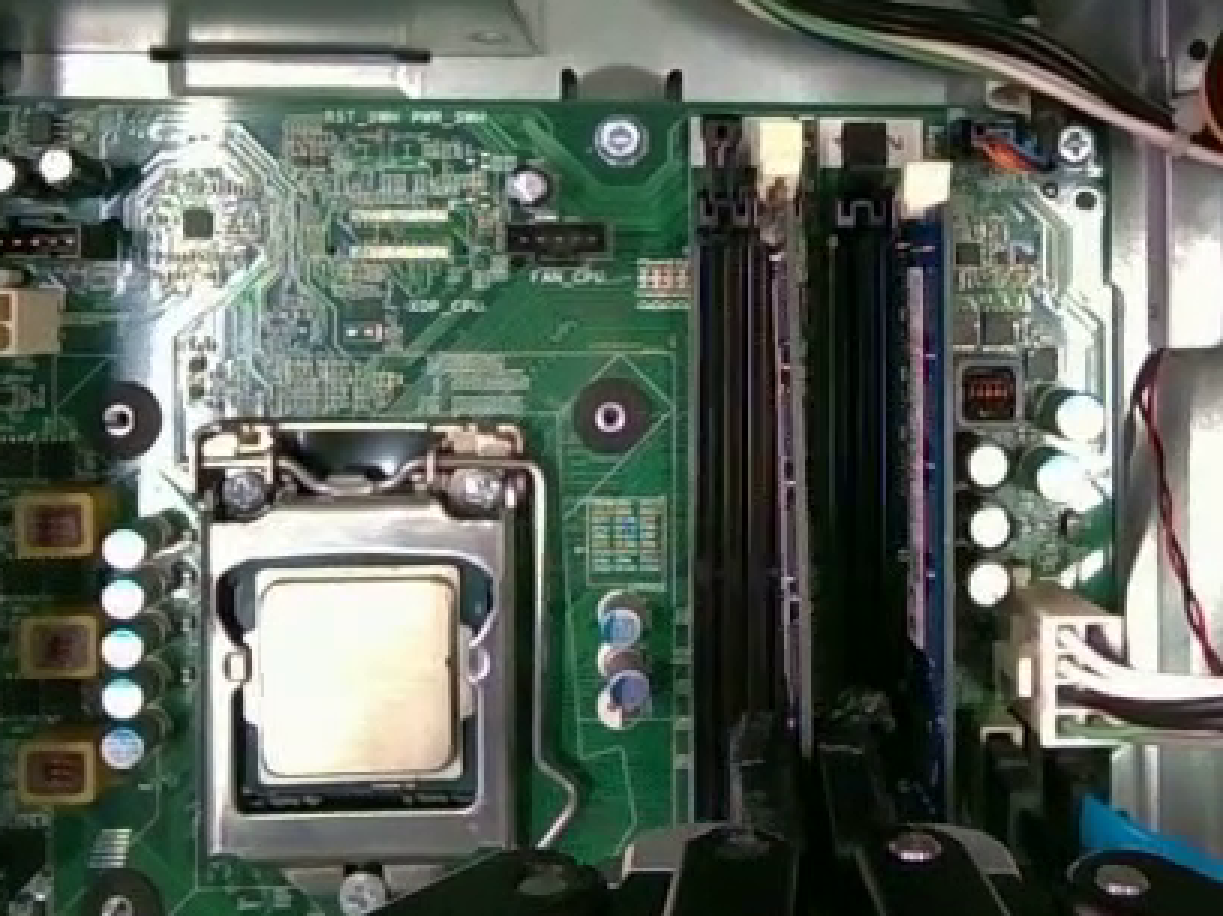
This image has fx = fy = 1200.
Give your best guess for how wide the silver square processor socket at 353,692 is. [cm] 3 cm
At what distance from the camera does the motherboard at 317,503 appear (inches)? 7 in
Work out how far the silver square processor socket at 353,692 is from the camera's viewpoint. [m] 0.18 m
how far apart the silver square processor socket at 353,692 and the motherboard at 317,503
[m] 0.03 m
